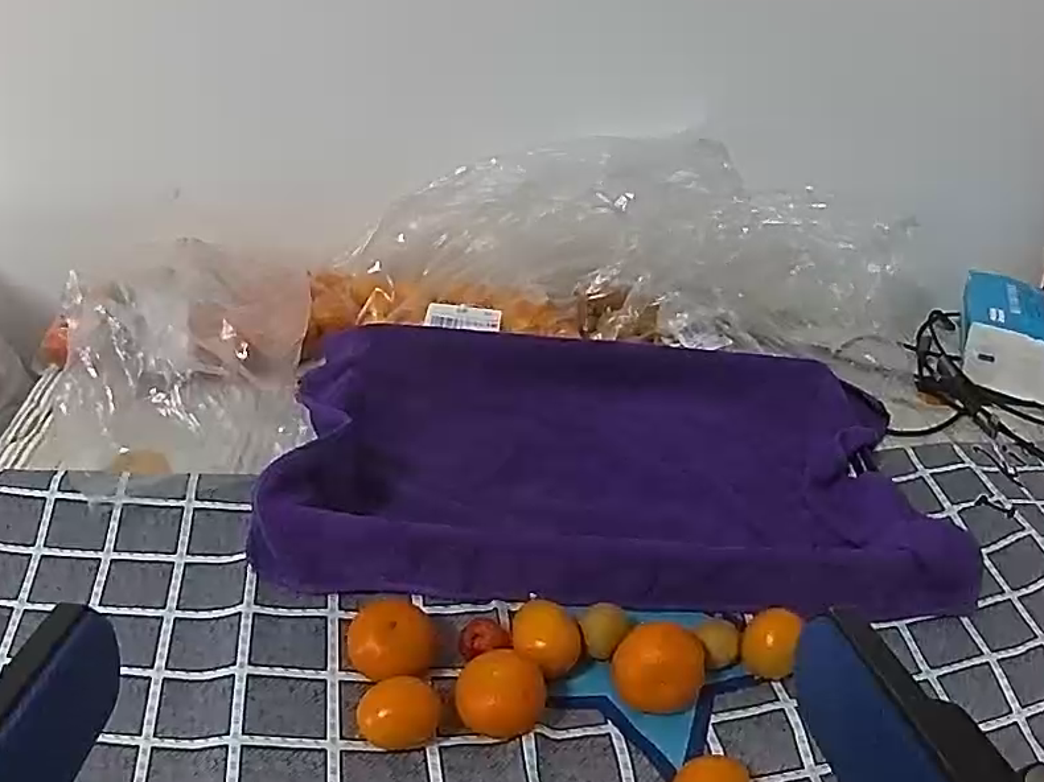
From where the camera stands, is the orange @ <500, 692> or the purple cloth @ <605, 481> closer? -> the orange
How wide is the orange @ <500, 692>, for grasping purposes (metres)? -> 0.039 metres
